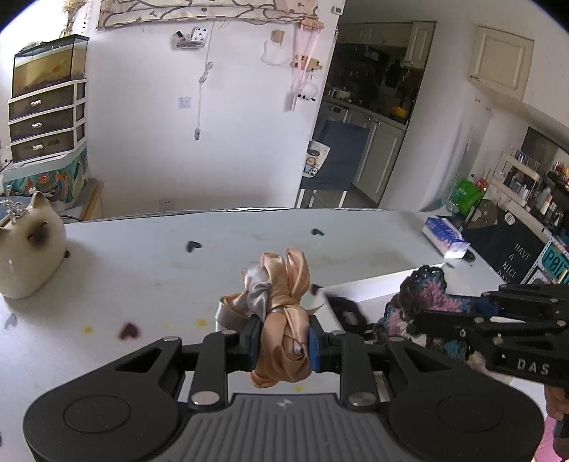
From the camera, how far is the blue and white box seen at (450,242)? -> Roughly 572 mm
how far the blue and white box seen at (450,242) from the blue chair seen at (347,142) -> Roughly 1151 mm
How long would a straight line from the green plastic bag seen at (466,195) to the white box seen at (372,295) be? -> Roughly 1940 mm
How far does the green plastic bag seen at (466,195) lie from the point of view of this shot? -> Roughly 1722 mm
